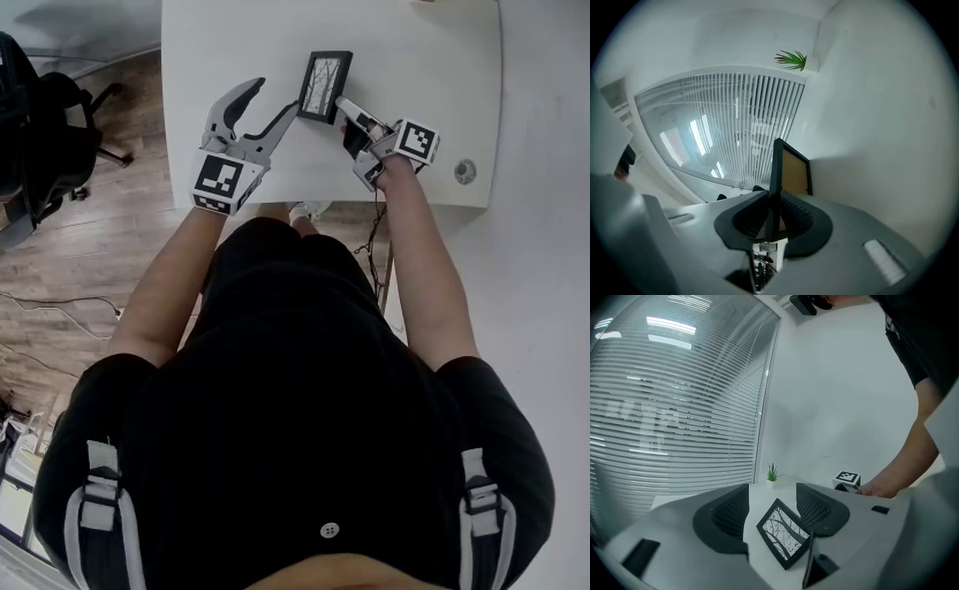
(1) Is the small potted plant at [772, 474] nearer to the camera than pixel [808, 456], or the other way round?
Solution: The small potted plant at [772, 474].
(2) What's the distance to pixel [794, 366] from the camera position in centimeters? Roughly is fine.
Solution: 74 cm.
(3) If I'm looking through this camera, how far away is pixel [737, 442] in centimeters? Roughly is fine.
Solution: 49 cm.
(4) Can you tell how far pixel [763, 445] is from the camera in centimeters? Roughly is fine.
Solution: 57 cm.
